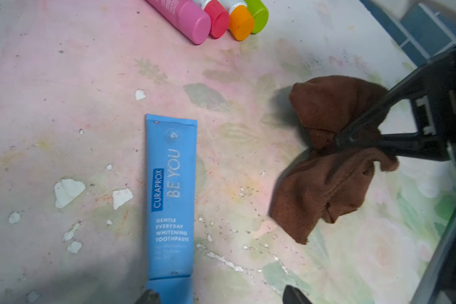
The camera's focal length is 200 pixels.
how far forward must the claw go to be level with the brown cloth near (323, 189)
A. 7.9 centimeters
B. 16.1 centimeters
A. 7.9 centimeters
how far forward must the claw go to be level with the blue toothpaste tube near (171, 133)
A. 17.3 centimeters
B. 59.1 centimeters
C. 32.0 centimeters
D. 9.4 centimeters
D. 9.4 centimeters
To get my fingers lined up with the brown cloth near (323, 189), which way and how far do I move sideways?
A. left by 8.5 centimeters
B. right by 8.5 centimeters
B. right by 8.5 centimeters
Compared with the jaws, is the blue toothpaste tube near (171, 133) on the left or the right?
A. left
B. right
A. left
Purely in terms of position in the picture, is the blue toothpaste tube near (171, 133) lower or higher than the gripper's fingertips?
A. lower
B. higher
B. higher
